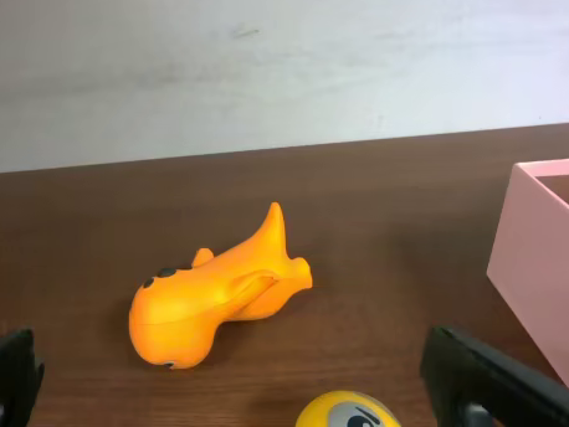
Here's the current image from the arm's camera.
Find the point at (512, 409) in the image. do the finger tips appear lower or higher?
higher
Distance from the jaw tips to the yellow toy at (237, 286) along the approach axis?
about 15.8 cm
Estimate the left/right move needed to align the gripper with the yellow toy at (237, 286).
right: 0.2 cm
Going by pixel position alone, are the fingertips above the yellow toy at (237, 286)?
no
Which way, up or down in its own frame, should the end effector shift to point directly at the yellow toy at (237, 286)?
down
